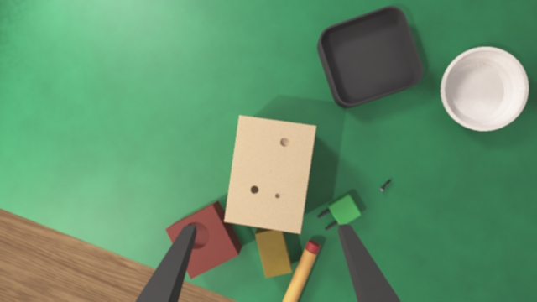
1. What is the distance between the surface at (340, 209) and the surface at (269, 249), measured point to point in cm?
Approx. 11 cm.
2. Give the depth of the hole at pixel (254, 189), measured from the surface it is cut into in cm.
Approx. 1 cm.
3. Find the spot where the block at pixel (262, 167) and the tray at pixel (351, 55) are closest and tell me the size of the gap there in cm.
Approx. 5 cm.
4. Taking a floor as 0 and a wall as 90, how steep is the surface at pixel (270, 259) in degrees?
Approx. 0 degrees.
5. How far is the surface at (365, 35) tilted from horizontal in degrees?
Approx. 0 degrees.
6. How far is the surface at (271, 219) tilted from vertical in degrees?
Approx. 90 degrees.
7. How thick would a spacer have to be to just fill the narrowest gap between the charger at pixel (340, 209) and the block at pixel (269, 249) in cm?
Approx. 5 cm.
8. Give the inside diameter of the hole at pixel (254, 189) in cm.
Approx. 1 cm.
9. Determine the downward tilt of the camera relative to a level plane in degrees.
Approx. 87 degrees.
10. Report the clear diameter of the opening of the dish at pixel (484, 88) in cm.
Approx. 10 cm.
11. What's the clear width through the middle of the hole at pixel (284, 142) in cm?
Approx. 1 cm.
